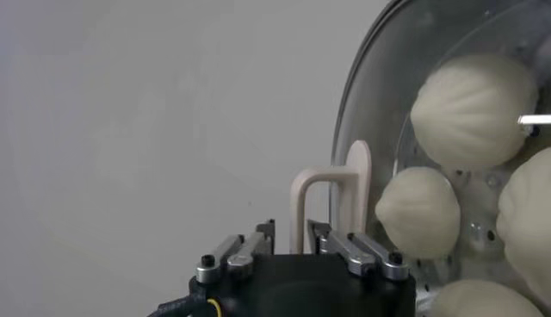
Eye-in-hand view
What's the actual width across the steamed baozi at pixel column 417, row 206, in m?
0.064 m
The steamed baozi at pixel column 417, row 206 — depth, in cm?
22.6 cm
